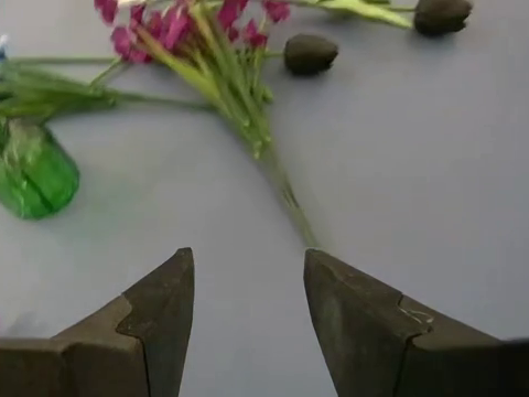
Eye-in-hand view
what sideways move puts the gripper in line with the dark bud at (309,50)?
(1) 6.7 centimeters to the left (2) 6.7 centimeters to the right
(2) 6.7 centimeters to the right
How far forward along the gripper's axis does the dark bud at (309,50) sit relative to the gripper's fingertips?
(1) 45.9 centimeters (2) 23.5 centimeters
(2) 23.5 centimeters
